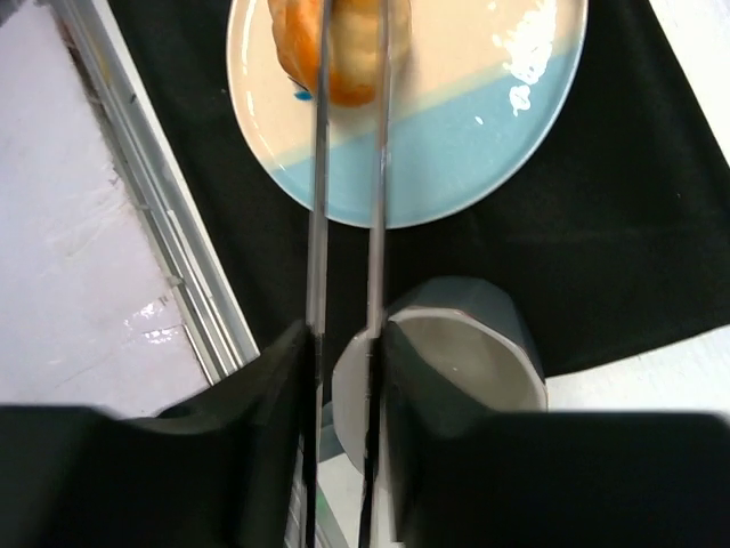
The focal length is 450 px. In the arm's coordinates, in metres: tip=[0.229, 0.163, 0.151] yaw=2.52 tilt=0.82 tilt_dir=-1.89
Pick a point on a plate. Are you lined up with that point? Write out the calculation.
Plate: pixel (485, 80)
Where the gripper would land if lowered straight down: (407, 293)
Error right in the image ≈ 0.036 m
Error up in the image ≈ 0.113 m
Image right, in the arm's axes = (cos(yaw), sin(yaw)) = (cos(2.52), sin(2.52)) = (-0.813, 0.582)
Image up, in the arm's axes = (-sin(yaw), cos(yaw)) = (-0.582, -0.813)
Move = error right * image right + error up * image up = 0.036 * (-0.813, 0.582) + 0.113 * (-0.582, -0.813) = (-0.095, -0.071) m
New position = tip + move = (0.229, 0.163) + (-0.095, -0.071) = (0.134, 0.092) m
Distance to move = sqrt((-0.095)^2 + (-0.071)^2) = 0.119 m
Lined up (within 0.02 m)? 0.119 >= 0.02, so no
